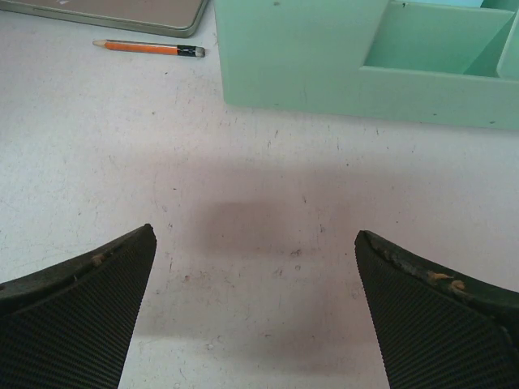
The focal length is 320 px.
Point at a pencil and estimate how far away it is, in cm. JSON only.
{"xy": [150, 49], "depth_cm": 24.1}
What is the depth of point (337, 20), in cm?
15.9
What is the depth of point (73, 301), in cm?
8.5
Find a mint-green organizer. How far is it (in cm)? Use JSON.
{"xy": [340, 61], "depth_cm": 18.1}
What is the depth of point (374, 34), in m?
0.164
